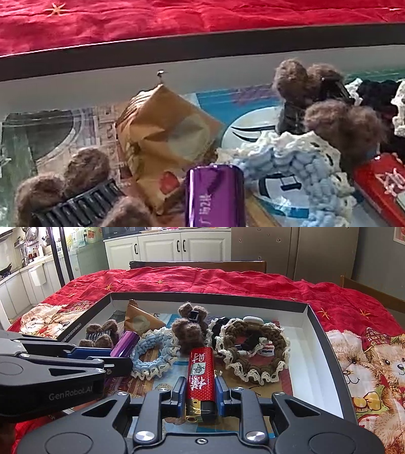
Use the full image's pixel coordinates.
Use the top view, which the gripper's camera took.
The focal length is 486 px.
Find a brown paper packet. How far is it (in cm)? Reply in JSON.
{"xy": [168, 136], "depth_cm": 19.4}
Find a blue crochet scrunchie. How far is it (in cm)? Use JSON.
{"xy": [298, 189], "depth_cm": 19.0}
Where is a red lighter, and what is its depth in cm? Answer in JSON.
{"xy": [404, 198], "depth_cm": 19.0}
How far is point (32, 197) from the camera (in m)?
0.16
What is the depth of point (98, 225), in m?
0.16
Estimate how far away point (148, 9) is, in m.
0.35
